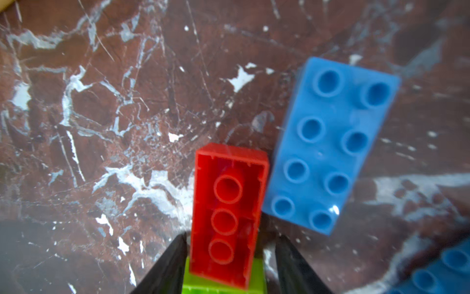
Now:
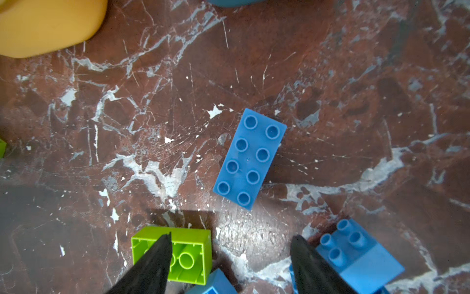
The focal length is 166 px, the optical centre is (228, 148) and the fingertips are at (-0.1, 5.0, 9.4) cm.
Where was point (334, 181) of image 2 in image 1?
[466, 163]
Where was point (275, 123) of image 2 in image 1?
[381, 77]
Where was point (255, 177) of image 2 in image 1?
[341, 183]
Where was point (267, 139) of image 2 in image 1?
[365, 110]
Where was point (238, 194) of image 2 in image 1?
[311, 214]
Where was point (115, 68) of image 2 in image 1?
[72, 37]
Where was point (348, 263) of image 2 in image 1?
out of view
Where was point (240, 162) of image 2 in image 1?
[310, 160]
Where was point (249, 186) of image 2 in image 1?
[330, 199]
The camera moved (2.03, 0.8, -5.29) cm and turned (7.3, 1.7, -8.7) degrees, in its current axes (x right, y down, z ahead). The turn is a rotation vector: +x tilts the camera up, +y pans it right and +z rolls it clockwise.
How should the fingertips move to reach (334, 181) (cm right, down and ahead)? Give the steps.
In image 1: (466, 163)
Lens distortion: small
Without the rotation = (466, 163) rotated by (-7.3, -1.7, 8.7) degrees = (453, 219)
Parallax in x = 453 - 334 = 119 px
Pixels from centre = 453 - 228 = 225 px
Depth = (focal length * move right - pixels from centre * move ahead) / parallax = (166 * 2.03 - 225 * (-5.29)) / 119 = (336.98 - (-1190.25)) / 119 = 1527.23 / 119 = 12.8 cm
Right of the camera: about 8.1 cm
Down from the camera: about 2.4 cm
Offset = (right, down, depth) - fingertips = (8.1, 2.4, 12.8) - (-0.1, 5.0, 9.4) = (8.2, -2.6, 3.4) cm
Between the fingers? no
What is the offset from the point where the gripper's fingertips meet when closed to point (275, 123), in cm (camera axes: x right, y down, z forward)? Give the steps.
In image 1: (381, 77)
Lens distortion: small
Without the rotation = (381, 77) rotated by (-7.3, -1.7, 8.7) degrees = (374, 124)
Parallax in x = 374 - 275 = 99 px
Pixels from centre = 374 - 228 = 146 px
Depth = (focal length * move right - pixels from centre * move ahead) / parallax = (166 * 2.03 - 146 * (-5.29)) / 99 = (336.98 - (-772.34)) / 99 = 1109.32 / 99 = 11.2 cm
Right of the camera: about 3.1 cm
Down from the camera: about -1.5 cm
Offset = (right, down, depth) - fingertips = (3.1, -1.5, 11.2) - (-0.1, 5.0, 9.4) = (3.2, -6.5, 1.8) cm
Between the fingers? no
